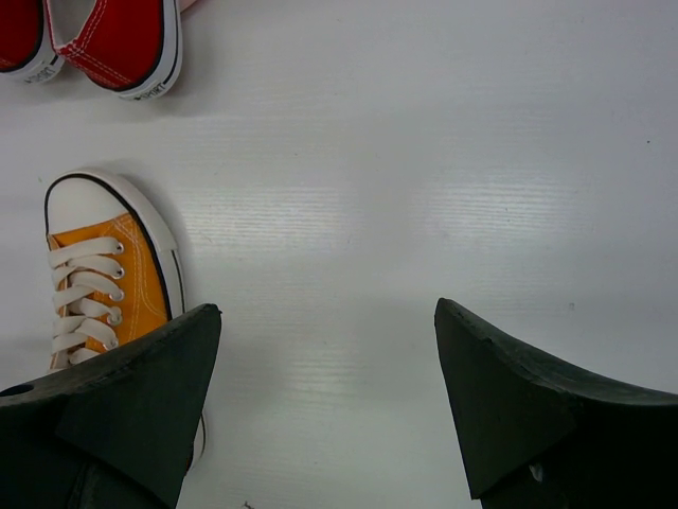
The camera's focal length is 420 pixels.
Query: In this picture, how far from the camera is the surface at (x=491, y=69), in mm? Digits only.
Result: 298
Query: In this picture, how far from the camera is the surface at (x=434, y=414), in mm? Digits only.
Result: 308
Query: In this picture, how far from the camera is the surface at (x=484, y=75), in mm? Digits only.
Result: 298
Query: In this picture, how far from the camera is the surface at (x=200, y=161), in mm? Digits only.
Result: 328
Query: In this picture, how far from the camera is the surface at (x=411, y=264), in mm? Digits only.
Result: 308
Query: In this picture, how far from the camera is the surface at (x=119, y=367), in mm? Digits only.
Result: 88
